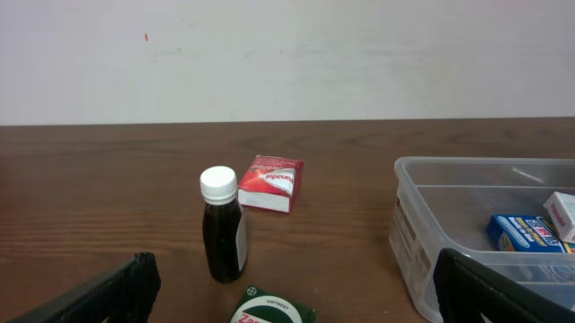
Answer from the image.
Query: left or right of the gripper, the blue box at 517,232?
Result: Right, that's it.
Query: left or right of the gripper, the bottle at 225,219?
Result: Left, that's it.
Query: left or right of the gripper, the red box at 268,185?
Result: Left, that's it.
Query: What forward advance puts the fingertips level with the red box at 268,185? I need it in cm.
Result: 25 cm along the approach axis.
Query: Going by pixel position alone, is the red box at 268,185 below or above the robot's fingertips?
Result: In the 2D image, the red box at 268,185 is above the robot's fingertips.
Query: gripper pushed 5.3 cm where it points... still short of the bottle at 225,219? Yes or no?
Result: Yes.
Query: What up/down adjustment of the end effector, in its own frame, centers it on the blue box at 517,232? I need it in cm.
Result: Move 12 cm down.
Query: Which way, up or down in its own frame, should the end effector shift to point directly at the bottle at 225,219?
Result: Shift down.
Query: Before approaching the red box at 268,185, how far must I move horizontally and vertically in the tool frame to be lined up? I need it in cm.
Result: You'd move 3 cm left and 11 cm down.
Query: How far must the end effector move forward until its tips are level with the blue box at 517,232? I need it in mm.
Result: Estimated 164 mm.
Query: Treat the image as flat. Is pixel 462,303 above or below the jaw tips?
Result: In the image, pixel 462,303 is below the jaw tips.
